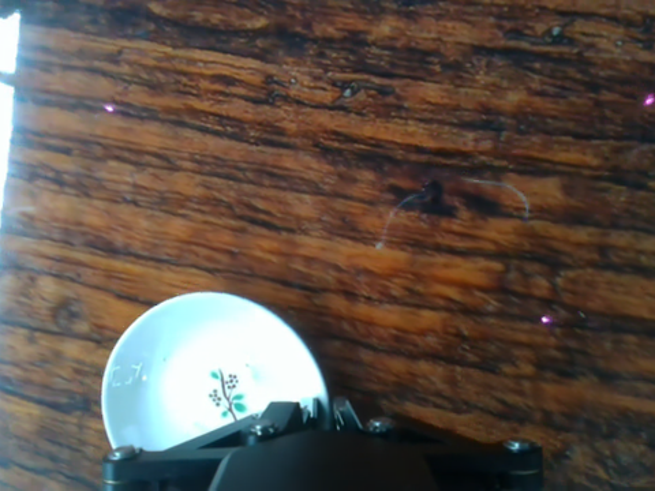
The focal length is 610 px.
Prompt: Quick one: the surface at (152,367) or the surface at (262,255), which is farther out from the camera? Use a full sentence.
Response: Of the two, the surface at (262,255) and the surface at (152,367), the farther is the surface at (262,255).

Prompt: Tell me the distance between the camera and the surface at (68,101). Use a full sentence.
Response: The camera sees the surface at (68,101) at a depth of 0.28 metres.

Prompt: how far away is the surface at (34,130) from the camera in this shot
Use a full sentence.
Response: Seen from the camera, the surface at (34,130) lies at a depth of 0.29 metres.

Prompt: Could you estimate how far the surface at (627,393) is from the camera? Use a full sentence.
Response: In this image, the depth of the surface at (627,393) is roughly 0.26 metres.

Prompt: Work out how far the surface at (400,401) is from the camera's viewpoint. Use a full sentence.
Response: From the lens, the surface at (400,401) is about 0.27 metres away.

Prompt: How far from the camera would you say the surface at (403,250) is? Use a full sentence.
Response: The camera's distance to the surface at (403,250) comes out to 0.26 metres.

Prompt: Give me the direct distance from the surface at (403,250) to the surface at (400,401). Use a full sentence.
Response: The estimated distance from the surface at (400,401) to the surface at (403,250) is 0.07 metres.

Prompt: What's the length of the vector from the surface at (262,255) to the surface at (34,130)? Use a full sentence.
Response: The vector from the surface at (262,255) to the surface at (34,130) has a length of 0.12 metres.

